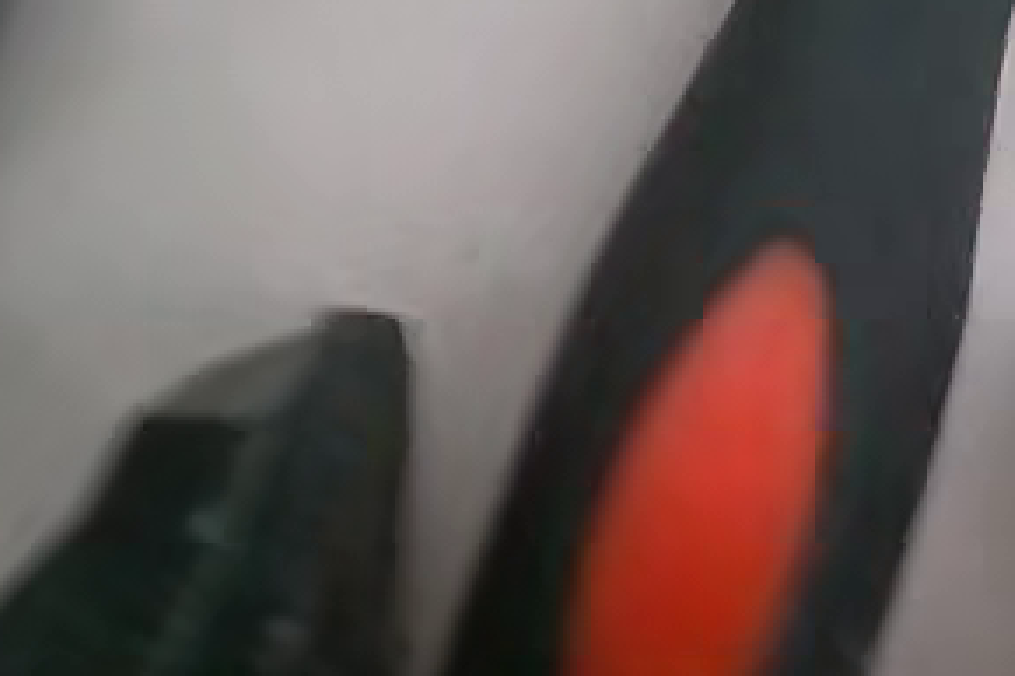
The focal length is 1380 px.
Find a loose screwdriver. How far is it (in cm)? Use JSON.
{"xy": [754, 474], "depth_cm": 7.7}
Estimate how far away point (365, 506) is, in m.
0.09
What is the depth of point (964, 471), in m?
0.10
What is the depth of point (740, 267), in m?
0.08
